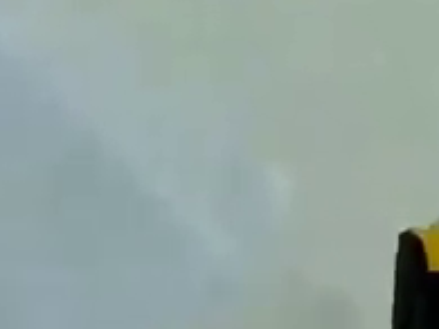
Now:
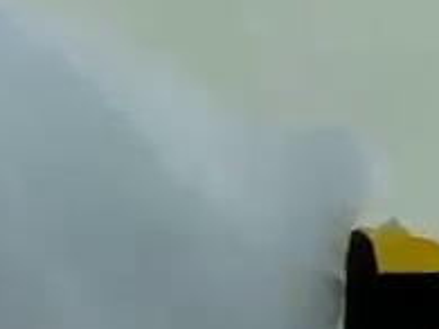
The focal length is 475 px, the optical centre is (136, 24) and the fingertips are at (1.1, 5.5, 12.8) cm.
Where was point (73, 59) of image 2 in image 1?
[46, 57]
